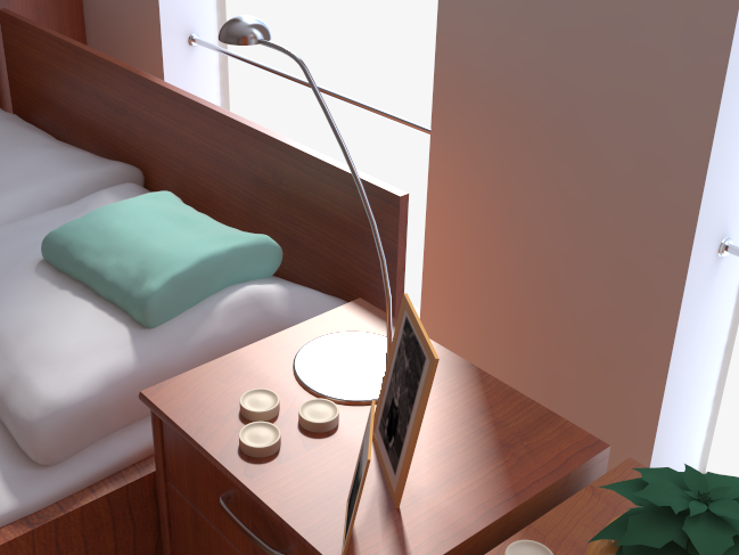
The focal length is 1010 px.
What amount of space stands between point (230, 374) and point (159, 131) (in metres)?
0.82

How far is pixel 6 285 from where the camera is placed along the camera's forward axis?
156cm

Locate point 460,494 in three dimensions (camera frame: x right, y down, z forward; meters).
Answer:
(0.10, 0.24, 1.13)

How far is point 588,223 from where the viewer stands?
1571 mm

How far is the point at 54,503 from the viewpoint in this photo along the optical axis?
1.30 metres

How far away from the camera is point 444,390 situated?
51.1 inches

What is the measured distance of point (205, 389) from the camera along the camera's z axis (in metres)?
1.28

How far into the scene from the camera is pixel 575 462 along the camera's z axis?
3.88 ft

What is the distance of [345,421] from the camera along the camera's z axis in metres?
1.23

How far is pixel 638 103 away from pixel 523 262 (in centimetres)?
36

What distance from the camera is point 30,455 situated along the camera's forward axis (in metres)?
1.31

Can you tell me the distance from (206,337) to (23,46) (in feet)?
4.08

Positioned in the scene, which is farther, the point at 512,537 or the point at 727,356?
the point at 727,356

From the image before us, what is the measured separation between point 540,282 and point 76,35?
155 centimetres

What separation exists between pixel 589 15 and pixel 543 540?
0.76 m

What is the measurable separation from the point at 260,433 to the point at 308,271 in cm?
58

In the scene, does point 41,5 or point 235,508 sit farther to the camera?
point 41,5

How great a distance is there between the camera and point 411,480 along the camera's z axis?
1144mm

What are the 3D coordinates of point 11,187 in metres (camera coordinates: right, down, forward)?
(-0.69, -0.17, 1.91)

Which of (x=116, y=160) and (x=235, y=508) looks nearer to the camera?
(x=235, y=508)

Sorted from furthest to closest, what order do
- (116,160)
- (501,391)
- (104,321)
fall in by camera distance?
1. (116,160)
2. (104,321)
3. (501,391)

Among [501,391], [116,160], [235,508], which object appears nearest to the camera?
[235,508]

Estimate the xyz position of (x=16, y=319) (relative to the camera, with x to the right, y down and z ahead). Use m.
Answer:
(-0.53, 0.06, 1.48)
